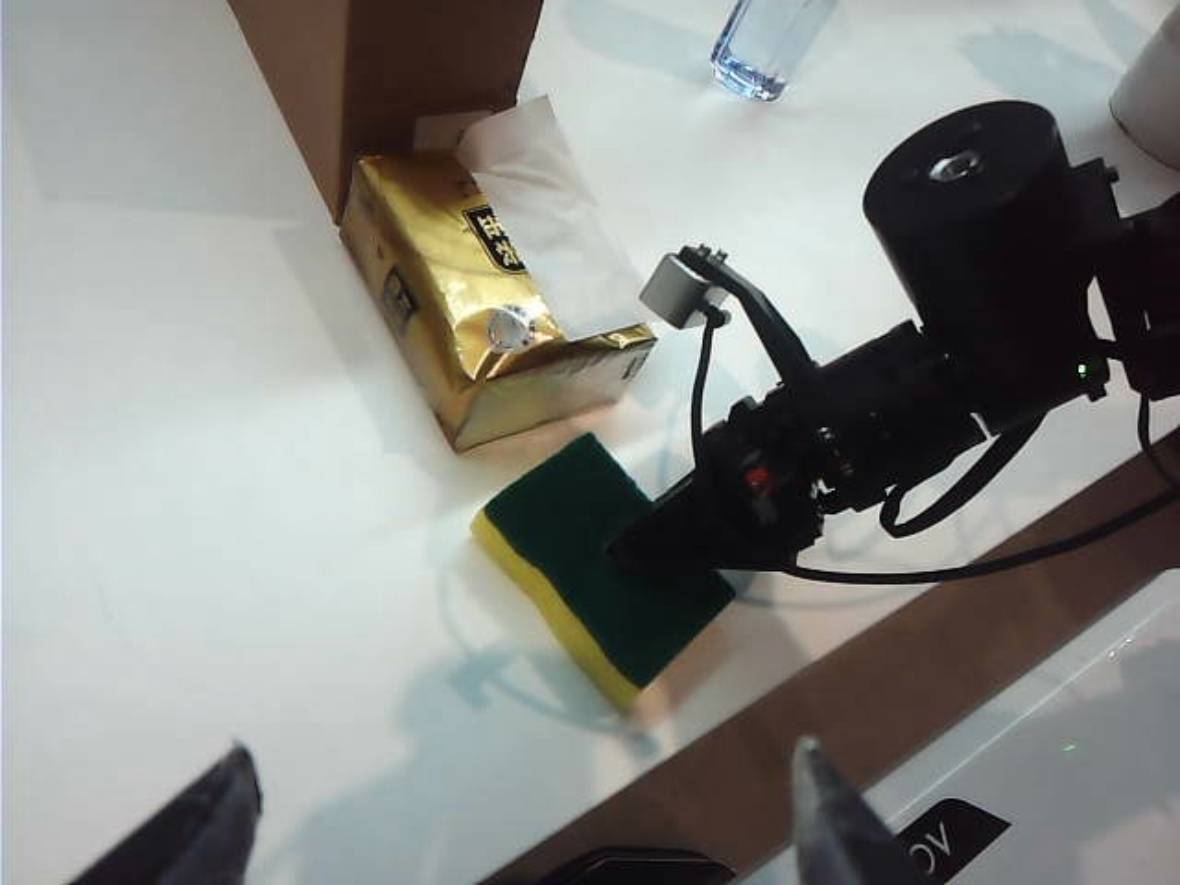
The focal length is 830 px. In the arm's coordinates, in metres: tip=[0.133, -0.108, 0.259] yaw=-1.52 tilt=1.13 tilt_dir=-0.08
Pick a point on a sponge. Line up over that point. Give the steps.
Sponge: pixel (600, 590)
Where the gripper would land: below the picture
Gap right in the picture ≈ 0.069 m
Gap up in the picture ≈ 0.129 m
Picture right, in the arm's axes = (cos(yaw), sin(yaw)) = (cos(-1.52), sin(-1.52)) = (0.051, -0.999)
Picture up, in the arm's axes = (-sin(yaw), cos(yaw)) = (0.999, 0.051)
Move = gap right × picture right + gap up × picture up = 0.069 × (0.051, -0.999) + 0.129 × (0.999, 0.051) = (0.132, -0.062) m
New position = tip + move = (0.133, -0.108) + (0.132, -0.062) = (0.265, -0.170) m
Length of the move = √(0.132² + (-0.062)²) = 0.146 m
Lined up before moving (within 0.02 m)? 0.146 ≥ 0.02, so no
